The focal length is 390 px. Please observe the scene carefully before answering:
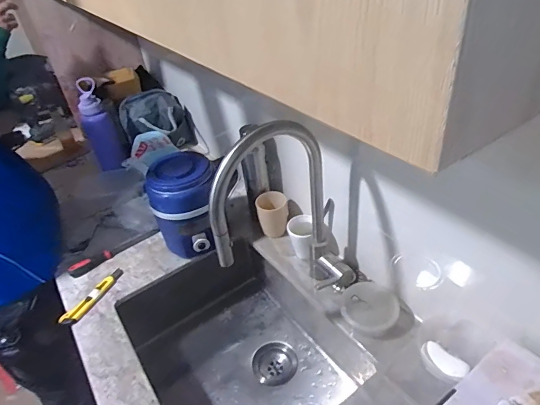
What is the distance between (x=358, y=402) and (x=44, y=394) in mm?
836

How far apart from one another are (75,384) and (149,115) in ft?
2.84

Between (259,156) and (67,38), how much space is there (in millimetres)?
907

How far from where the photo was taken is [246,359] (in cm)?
102.1

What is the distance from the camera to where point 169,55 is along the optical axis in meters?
1.56

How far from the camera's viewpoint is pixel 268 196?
1013 millimetres

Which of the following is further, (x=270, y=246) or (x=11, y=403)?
(x=11, y=403)

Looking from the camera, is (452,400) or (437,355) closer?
(452,400)

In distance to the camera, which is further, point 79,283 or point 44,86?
point 44,86

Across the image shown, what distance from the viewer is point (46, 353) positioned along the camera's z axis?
1.00m

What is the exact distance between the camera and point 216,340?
1102mm

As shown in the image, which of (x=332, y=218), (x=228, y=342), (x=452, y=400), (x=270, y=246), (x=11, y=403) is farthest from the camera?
(x=11, y=403)

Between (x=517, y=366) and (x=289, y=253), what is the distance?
0.51 m

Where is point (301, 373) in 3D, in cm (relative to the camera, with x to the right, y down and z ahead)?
(7.9, 42.7, 97.8)

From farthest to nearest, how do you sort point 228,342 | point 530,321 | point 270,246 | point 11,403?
point 11,403, point 228,342, point 270,246, point 530,321

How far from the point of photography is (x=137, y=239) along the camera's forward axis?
110.3 cm

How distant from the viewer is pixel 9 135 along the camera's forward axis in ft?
5.09

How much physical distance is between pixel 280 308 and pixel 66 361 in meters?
0.58

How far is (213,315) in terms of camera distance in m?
1.15

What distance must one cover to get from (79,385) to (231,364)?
0.44 metres

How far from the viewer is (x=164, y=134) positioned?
1277 millimetres

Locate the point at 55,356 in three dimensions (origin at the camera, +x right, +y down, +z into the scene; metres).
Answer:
(-0.557, 0.398, 1.017)

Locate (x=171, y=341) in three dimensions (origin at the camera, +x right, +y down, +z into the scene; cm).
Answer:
(-27.8, 39.4, 111.0)
